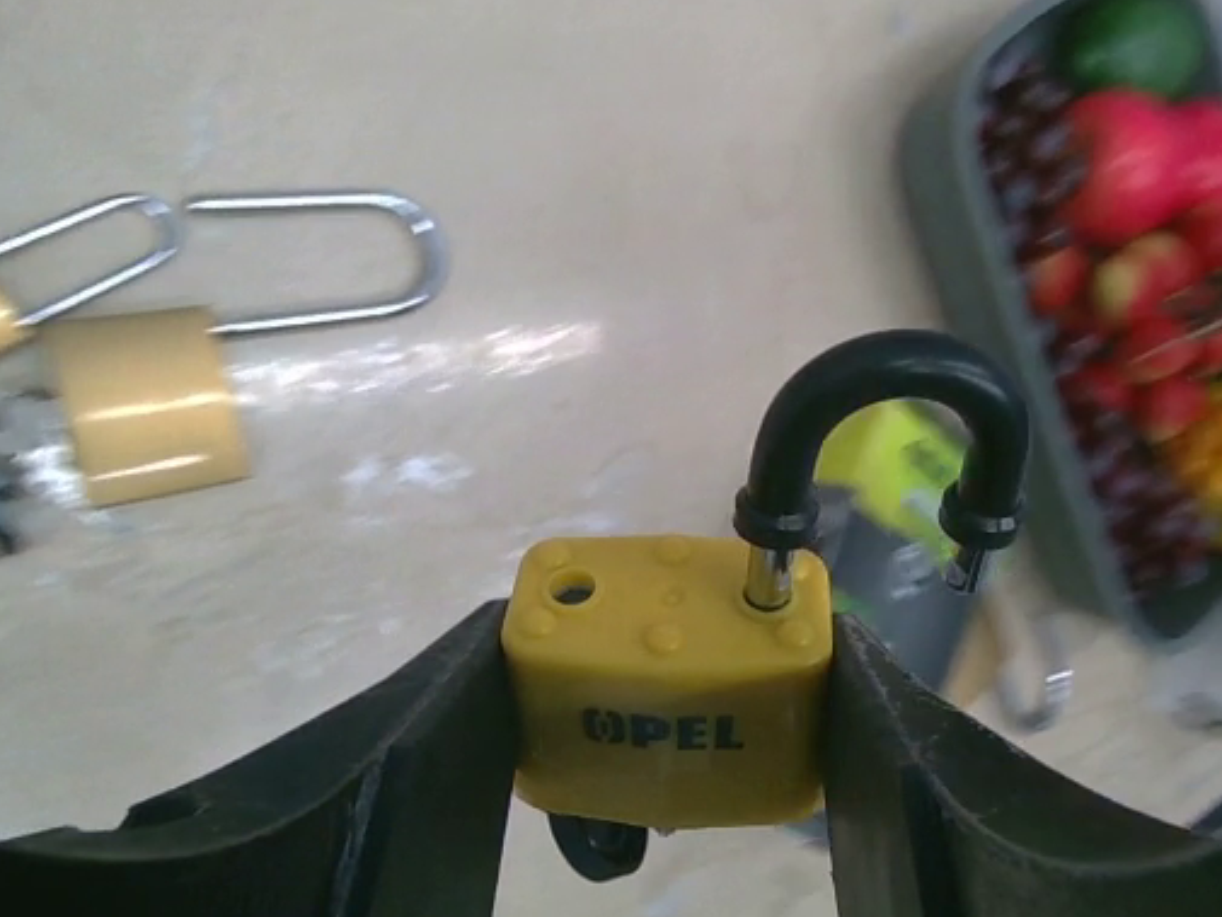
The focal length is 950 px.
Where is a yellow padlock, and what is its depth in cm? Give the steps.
Pixel: (671, 700)
Edge pixels: (514, 682), (823, 682)
Apparent span = 823 − 514 = 309 px
Actual span ≈ 4.1 cm
Distance = focal length × actual span / apparent span = 950 × 4.1 / 309 = 12.6 cm
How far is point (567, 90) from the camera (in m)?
0.38
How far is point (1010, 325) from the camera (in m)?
0.44
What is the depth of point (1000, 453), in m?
0.11
